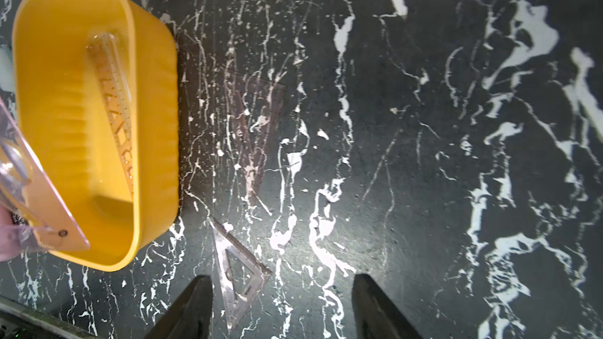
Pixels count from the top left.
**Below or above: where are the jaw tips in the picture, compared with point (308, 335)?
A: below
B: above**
B

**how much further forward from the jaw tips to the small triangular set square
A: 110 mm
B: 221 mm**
A

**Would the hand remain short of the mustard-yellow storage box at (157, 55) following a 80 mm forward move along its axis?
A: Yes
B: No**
A

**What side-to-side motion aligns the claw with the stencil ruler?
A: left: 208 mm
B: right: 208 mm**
A

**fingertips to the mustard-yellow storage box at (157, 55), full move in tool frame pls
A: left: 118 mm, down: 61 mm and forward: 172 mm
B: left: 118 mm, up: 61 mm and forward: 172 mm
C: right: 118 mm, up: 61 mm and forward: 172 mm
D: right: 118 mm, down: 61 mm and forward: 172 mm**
B

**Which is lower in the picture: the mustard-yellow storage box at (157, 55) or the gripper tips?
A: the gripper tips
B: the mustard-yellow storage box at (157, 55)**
A

